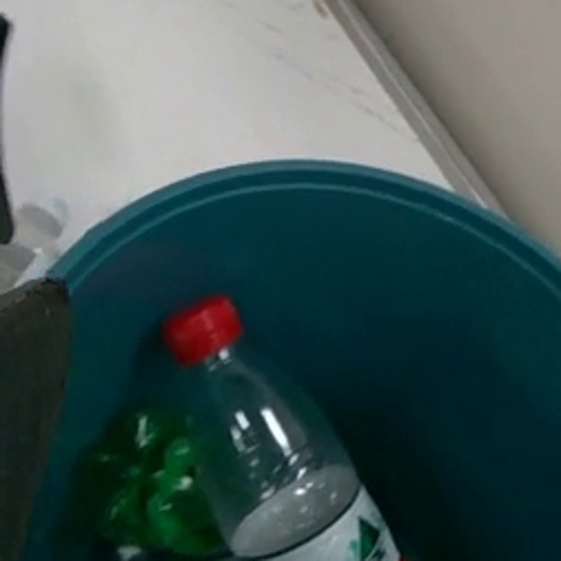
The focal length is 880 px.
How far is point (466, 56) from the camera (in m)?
0.82
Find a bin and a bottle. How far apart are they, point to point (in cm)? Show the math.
Bin: pixel (406, 304), depth: about 40.1 cm
Bottle: pixel (293, 511), depth: about 36.0 cm
Gap across the image: about 9.3 cm
Depth gap = 40.1 - 36.0 = 4.1 cm
Distance = sqrt(gap across the image^2 + depth gap^2) = sqrt(9.3^2 + 4.1^2) = 10.2 cm
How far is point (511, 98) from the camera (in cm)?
77.7
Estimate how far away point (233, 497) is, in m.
0.37
